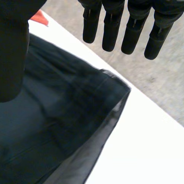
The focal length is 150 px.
Prompt: distance camera the point at [56, 7]
I need it in mm. Answer in a sentence.
Response: The depth is 836 millimeters.

Prompt: Guess how far the point at [150, 26] is from the lens. I need it in mm. Answer in a sentence.
Response: The camera is 627 millimeters from the point at [150, 26].

Prompt: i need the depth for the point at [140, 85]
I need it in mm. Tell me briefly.
Response: About 696 millimeters.

Prompt: Report the depth value at the point at [157, 105]. I need it in mm. Answer in a sentence.
Response: It's about 652 millimeters away.

Prompt: From where this photo was taken, how far away is the point at [47, 29]? I need it in mm. Answer in a sentence.
Response: Its depth is about 659 millimeters.

Prompt: How far is the point at [168, 48] from where the picture was taken? I need it in mm. Tell me briefly.
Response: Roughly 612 millimeters from the viewpoint.

Prompt: Give the depth of the point at [137, 91] relative to the camera. I need it in mm. Answer in a sentence.
Response: Its depth is about 670 millimeters.

Prompt: How far are the point at [47, 29] and the point at [168, 48] from each other? I need it in mm. Tell me briefly.
Response: 518 millimeters

